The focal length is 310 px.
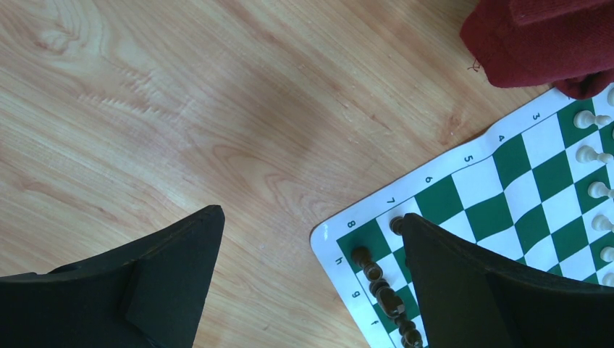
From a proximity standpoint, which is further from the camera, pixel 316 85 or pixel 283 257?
pixel 283 257

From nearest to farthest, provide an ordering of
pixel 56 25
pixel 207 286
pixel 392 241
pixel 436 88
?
1. pixel 207 286
2. pixel 56 25
3. pixel 436 88
4. pixel 392 241

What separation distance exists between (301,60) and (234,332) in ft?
0.723

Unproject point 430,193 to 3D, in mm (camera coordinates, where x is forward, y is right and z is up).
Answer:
(261, 99, -14)

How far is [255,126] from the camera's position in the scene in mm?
222

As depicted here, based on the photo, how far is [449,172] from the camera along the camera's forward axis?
260 mm

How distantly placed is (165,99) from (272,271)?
0.150 metres

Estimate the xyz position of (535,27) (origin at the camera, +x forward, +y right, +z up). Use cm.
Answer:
(11.4, 8.2, 5.5)

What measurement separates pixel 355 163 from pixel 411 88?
2.80 inches

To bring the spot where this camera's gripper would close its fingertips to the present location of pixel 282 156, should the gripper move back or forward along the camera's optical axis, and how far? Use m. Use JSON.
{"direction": "forward", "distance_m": 0.082}

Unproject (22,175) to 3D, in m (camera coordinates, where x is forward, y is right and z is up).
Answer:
(0.200, -0.188, 0.001)

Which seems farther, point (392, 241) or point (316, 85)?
point (392, 241)

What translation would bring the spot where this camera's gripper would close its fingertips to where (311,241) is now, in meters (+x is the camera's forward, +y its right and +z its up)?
(0.101, 0.000, -0.032)

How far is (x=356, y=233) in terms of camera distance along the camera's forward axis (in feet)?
0.841

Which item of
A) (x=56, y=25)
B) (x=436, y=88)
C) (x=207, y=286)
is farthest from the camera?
(x=436, y=88)

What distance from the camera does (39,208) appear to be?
20.6 cm

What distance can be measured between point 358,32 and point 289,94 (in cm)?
6.6

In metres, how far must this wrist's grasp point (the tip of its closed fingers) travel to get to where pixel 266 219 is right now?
0.098

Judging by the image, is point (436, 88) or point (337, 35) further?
point (436, 88)

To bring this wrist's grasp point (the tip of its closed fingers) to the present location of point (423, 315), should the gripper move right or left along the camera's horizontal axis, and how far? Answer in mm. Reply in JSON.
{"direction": "right", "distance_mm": 43}

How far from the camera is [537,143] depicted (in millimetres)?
271

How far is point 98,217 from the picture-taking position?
21.5cm

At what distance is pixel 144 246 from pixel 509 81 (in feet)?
0.506

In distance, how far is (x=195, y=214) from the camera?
0.422 ft

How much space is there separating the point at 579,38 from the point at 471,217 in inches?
7.75

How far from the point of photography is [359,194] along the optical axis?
0.821ft

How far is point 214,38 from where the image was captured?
0.204 metres
